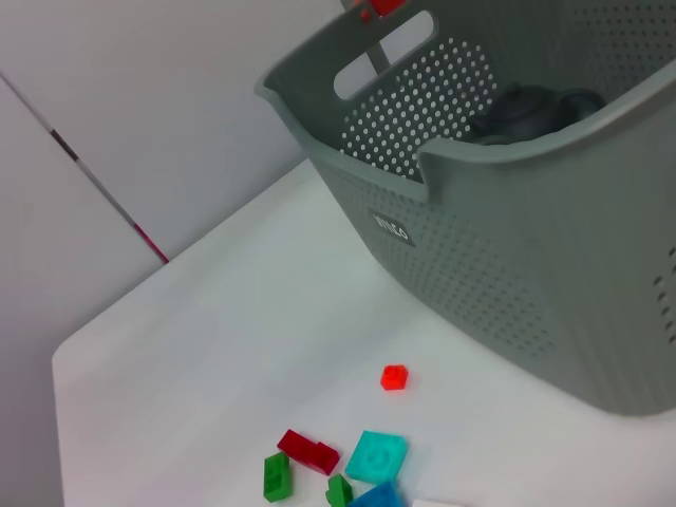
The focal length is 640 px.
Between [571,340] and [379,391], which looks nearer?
[571,340]

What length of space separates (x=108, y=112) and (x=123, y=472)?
1.395 ft

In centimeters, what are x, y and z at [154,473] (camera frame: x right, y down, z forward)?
(-15.6, 17.8, 53.1)

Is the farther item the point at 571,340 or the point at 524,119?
the point at 524,119

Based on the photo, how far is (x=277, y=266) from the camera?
0.685m

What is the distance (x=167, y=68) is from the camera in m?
0.777

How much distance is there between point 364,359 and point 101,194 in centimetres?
45.8

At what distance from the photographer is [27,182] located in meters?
0.753

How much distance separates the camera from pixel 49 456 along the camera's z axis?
2.909 feet

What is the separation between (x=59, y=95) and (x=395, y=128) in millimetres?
404

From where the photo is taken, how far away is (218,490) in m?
0.479

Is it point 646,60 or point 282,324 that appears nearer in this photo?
point 646,60

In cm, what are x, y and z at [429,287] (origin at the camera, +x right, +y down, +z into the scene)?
(6.1, 2.2, 45.5)

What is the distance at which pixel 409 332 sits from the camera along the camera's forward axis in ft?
1.650

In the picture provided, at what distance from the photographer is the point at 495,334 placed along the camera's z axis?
0.401 m

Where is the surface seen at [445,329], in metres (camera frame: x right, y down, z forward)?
(0.077, 0.055, 0.485)

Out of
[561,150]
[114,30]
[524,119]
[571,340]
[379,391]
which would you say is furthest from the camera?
[114,30]

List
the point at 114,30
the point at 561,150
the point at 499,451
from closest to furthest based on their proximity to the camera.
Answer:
1. the point at 561,150
2. the point at 499,451
3. the point at 114,30

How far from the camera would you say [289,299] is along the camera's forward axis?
0.626 metres

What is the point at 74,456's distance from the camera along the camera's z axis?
24.01 inches

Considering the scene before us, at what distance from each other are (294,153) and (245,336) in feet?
1.155

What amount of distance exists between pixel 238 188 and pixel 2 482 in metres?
0.507

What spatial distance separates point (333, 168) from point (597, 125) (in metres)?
0.241
